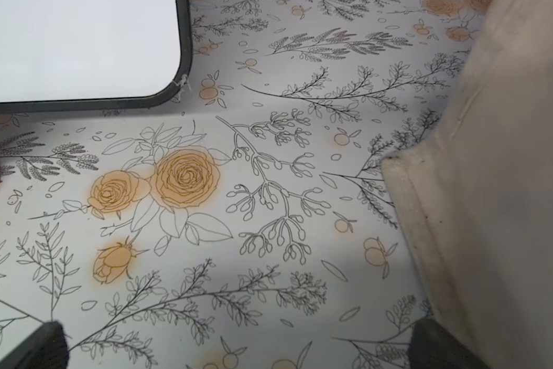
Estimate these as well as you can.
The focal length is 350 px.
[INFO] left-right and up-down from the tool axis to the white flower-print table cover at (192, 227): left by 2 centimetres and down by 3 centimetres
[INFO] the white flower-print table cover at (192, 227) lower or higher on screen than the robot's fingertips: higher
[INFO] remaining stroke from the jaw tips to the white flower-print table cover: 8 centimetres
